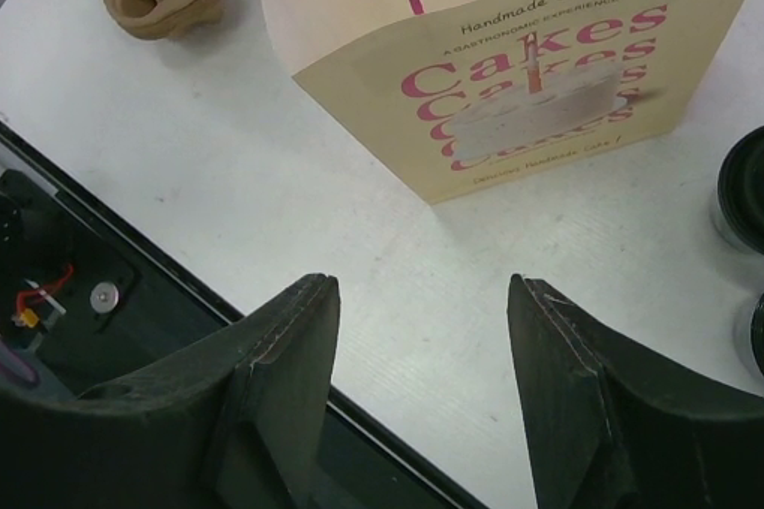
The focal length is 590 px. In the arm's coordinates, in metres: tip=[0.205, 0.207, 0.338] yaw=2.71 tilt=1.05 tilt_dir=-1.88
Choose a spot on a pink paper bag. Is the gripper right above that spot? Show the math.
Pink paper bag: pixel (532, 20)
Where the gripper would land: (505, 274)
Gap right in the picture: about 0.030 m
Gap up in the picture: about 0.107 m
Picture right, in the arm's axes = (cos(yaw), sin(yaw)) = (cos(2.71), sin(2.71)) = (-0.908, 0.418)
Picture up, in the arm's axes = (-sin(yaw), cos(yaw)) = (-0.418, -0.908)
Move = gap right * picture right + gap up * picture up = 0.030 * (-0.908, 0.418) + 0.107 * (-0.418, -0.908) = (-0.072, -0.085) m
New position = tip + move = (0.205, 0.207) + (-0.072, -0.085) = (0.133, 0.122) m
Length of the move = sqrt((-0.072)^2 + (-0.085)^2) = 0.111 m
Lined up (within 0.02 m)? 0.111 >= 0.02, so no
